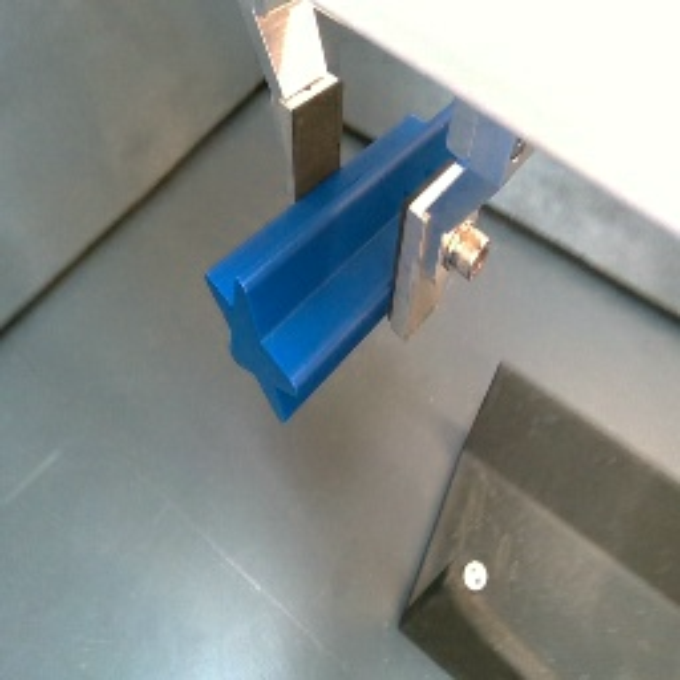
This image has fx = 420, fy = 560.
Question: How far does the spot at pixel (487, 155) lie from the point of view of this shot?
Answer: Roughly 102 millimetres.

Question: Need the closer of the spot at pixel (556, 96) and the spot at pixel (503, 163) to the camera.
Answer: the spot at pixel (556, 96)

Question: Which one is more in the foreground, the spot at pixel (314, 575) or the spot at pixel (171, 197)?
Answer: The nearer one is the spot at pixel (314, 575).

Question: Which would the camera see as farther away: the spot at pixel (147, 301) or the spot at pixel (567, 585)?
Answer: the spot at pixel (147, 301)

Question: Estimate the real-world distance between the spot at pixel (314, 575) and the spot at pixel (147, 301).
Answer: Straight line: 162 millimetres.

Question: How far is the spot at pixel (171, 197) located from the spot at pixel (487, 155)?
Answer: Best guess: 258 millimetres.

